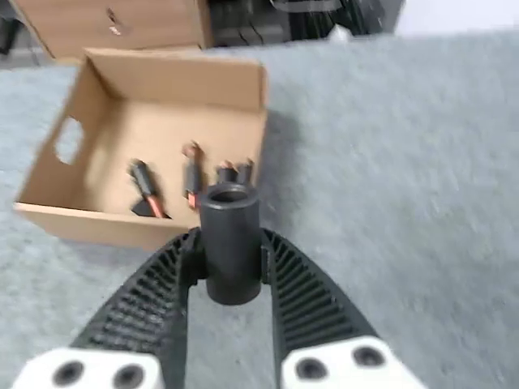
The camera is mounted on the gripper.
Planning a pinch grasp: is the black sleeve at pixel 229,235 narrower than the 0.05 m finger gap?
Yes.
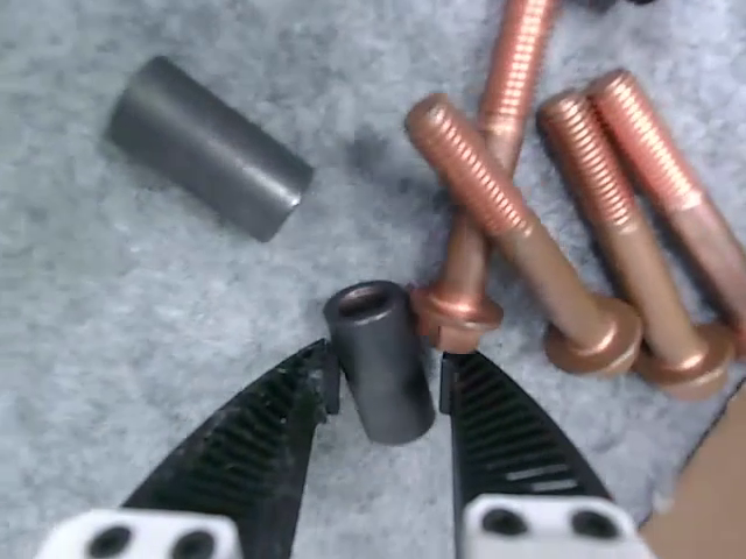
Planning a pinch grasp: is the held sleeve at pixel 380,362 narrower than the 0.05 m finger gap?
Yes.
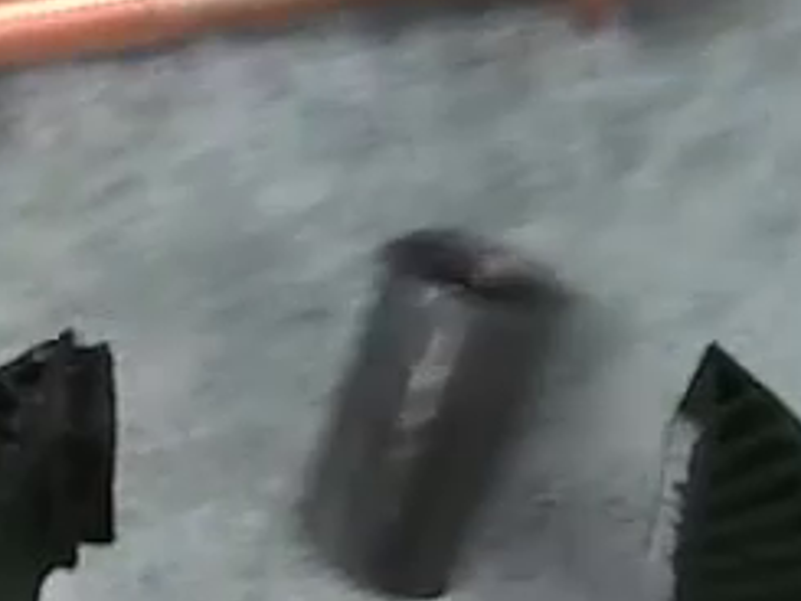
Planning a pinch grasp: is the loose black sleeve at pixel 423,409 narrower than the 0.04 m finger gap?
Yes.
